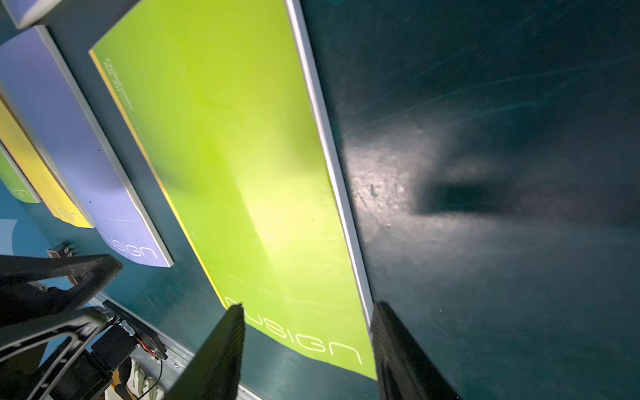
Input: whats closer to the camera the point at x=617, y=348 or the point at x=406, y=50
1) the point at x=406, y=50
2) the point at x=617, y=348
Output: 1) the point at x=406, y=50
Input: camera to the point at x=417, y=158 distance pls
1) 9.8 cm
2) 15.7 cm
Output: 1) 9.8 cm
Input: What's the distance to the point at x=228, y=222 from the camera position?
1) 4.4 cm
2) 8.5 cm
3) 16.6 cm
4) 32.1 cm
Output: 3) 16.6 cm
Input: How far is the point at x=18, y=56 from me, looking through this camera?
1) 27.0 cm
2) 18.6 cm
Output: 2) 18.6 cm
